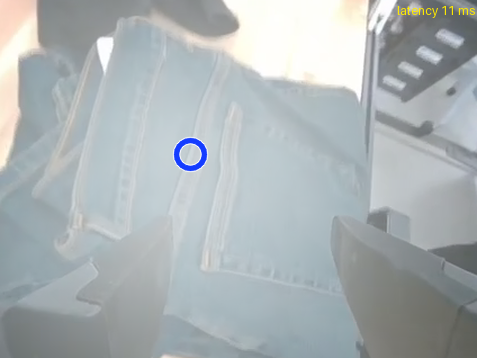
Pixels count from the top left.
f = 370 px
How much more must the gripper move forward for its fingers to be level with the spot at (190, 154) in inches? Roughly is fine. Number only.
8
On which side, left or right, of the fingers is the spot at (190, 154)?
left
